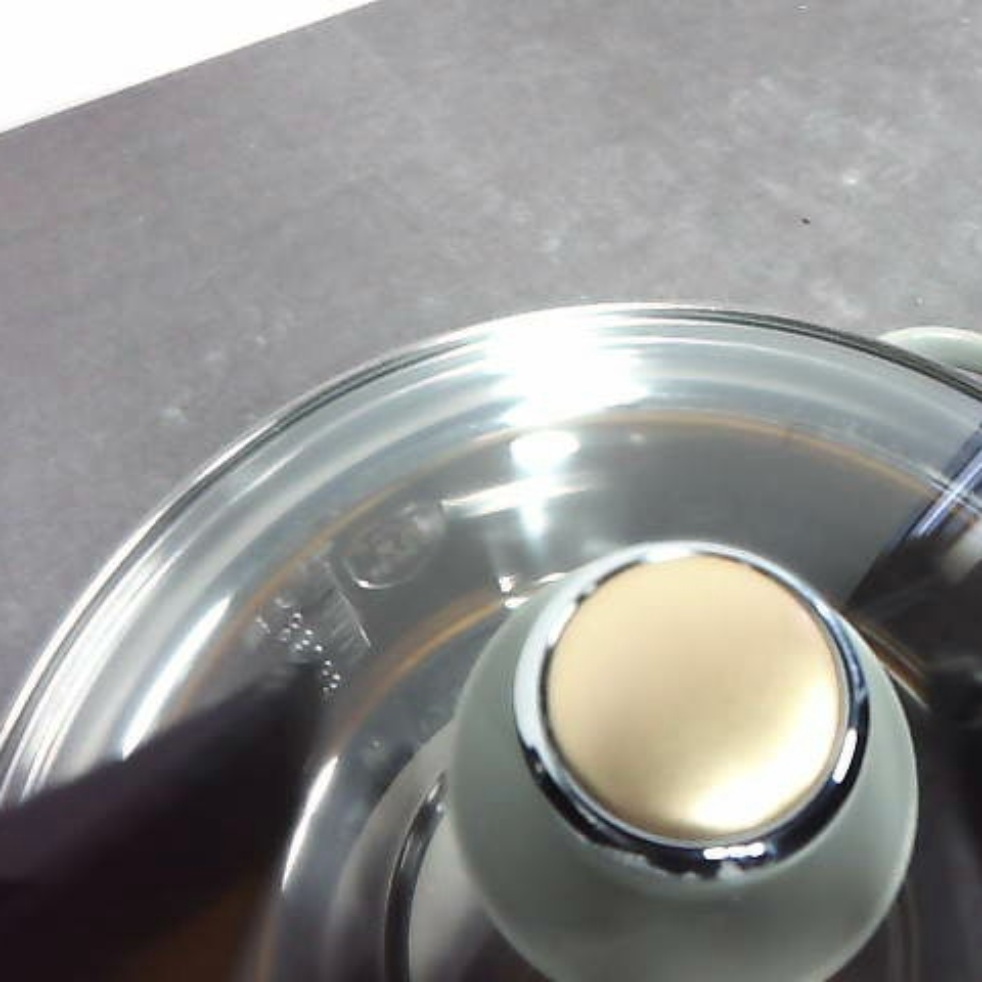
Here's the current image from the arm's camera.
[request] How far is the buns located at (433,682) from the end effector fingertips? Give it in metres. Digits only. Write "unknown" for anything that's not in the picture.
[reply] unknown
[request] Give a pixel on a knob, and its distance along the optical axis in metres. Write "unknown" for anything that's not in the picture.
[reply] (692,717), 0.116 metres
